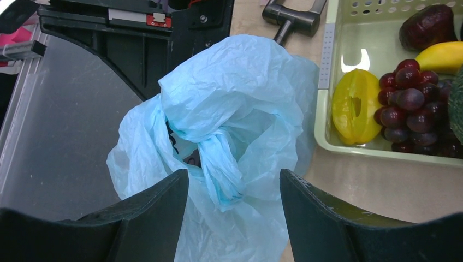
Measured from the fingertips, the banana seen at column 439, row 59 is 27.8 centimetres away.
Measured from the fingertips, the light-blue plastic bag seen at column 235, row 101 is 5.0 centimetres away.
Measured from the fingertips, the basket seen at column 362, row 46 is 29.1 centimetres away.
